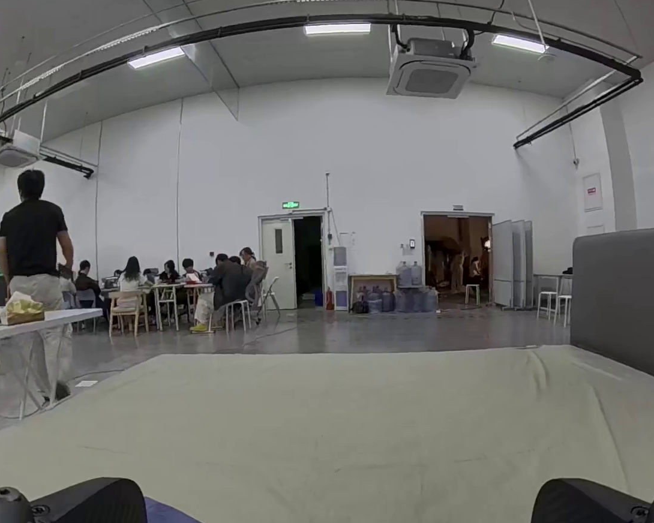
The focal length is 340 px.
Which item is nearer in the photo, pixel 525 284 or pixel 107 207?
pixel 525 284

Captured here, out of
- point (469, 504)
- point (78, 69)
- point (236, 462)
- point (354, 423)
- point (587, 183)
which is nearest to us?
point (469, 504)

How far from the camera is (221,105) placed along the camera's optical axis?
754.4cm

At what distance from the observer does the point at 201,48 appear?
17.590 feet

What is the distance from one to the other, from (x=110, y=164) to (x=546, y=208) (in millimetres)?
10862

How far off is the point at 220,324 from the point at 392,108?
19.464 feet

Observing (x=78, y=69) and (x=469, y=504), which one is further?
(x=78, y=69)

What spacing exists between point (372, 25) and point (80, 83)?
6.238 metres

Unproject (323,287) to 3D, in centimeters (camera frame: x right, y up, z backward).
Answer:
(-7.2, -55.6, -731.9)

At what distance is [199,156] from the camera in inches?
295.88

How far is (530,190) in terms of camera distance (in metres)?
7.179

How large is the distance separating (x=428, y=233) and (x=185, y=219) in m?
5.585

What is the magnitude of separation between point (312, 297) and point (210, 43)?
5.956 m

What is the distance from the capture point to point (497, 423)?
671mm

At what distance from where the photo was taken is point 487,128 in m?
7.270

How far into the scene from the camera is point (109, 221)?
754.7 cm

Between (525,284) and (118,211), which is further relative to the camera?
(118,211)

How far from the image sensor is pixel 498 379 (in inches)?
37.98

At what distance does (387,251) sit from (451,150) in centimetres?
279.1

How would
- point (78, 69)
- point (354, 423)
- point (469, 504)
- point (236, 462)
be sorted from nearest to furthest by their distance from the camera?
1. point (469, 504)
2. point (236, 462)
3. point (354, 423)
4. point (78, 69)

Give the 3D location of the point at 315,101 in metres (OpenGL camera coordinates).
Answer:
(-0.280, 3.734, -7.445)

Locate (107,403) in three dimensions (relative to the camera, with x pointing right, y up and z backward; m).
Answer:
(-0.675, -0.406, -0.836)

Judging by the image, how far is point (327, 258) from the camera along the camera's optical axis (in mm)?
7265
